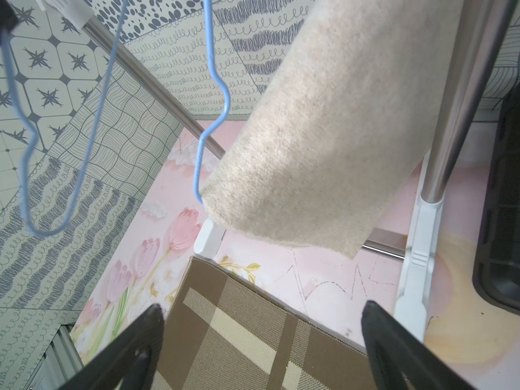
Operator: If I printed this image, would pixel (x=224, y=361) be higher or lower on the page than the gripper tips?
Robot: Lower
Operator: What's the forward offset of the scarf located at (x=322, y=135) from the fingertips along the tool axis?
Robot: 86 millimeters
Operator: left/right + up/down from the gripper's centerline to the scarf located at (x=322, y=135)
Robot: Right 41 millimeters / up 53 millimeters
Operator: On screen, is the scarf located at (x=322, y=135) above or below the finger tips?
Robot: Above
